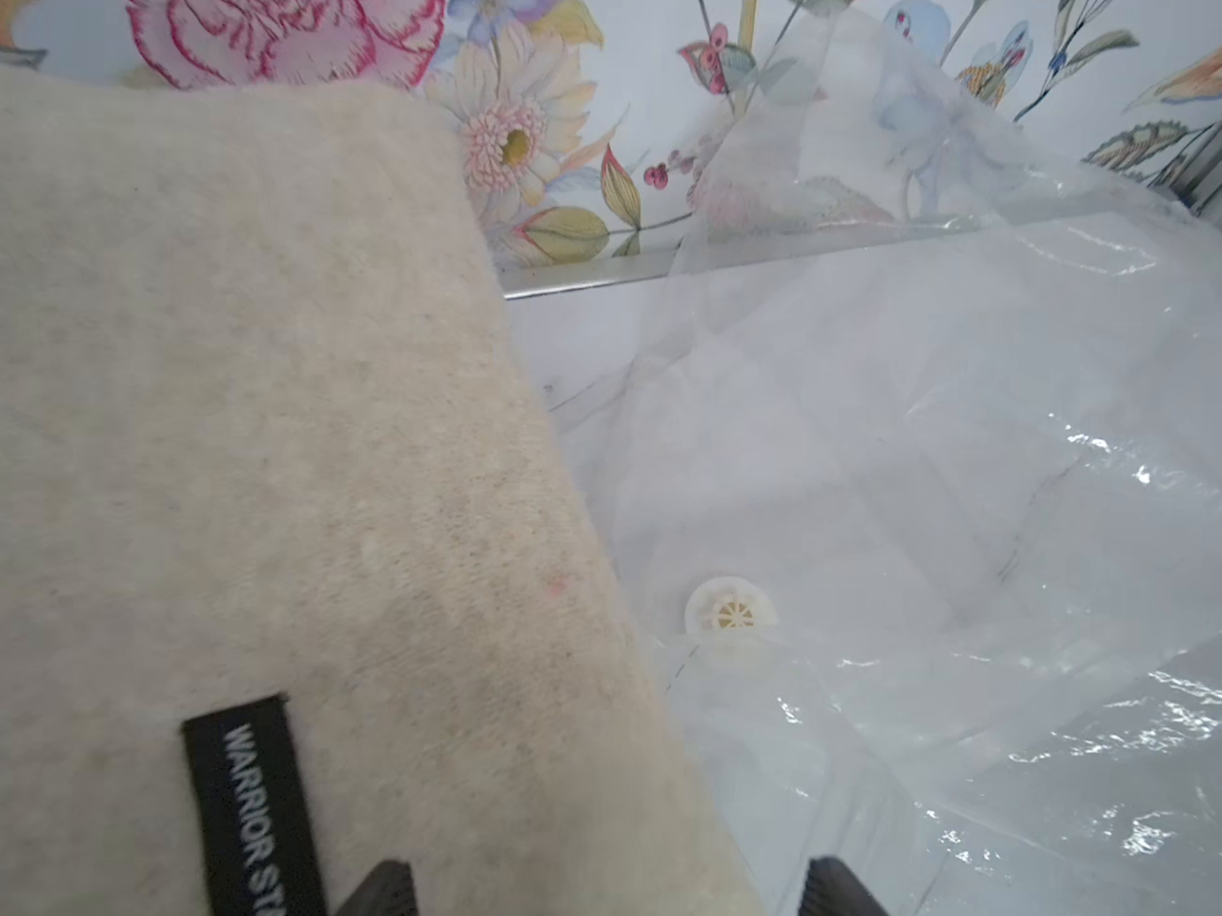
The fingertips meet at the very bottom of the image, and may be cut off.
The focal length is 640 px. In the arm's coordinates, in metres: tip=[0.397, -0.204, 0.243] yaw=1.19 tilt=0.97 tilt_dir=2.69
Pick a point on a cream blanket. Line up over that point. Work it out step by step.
Cream blanket: at (105, 456)
Going straight down, the gripper lands at: (596, 903)
Offset right in the picture ≈ -0.118 m
Offset up in the picture ≈ 0.088 m
Picture right, in the arm's axes = (cos(yaw), sin(yaw)) = (cos(1.19), sin(1.19)) = (0.372, 0.928)
Picture up, in the arm's axes = (-sin(yaw), cos(yaw)) = (-0.928, 0.372)
Move = offset right × picture right + offset up × picture up = -0.118 × (0.372, 0.928) + 0.088 × (-0.928, 0.372) = (-0.126, -0.077) m
Goal = tip + move = (0.397, -0.204) + (-0.126, -0.077) = (0.271, -0.281) m
Length of the move = √((-0.126)² + (-0.077)²) = 0.148 m
Already lined up (within 0.02 m)? 0.148 ≥ 0.02, so no
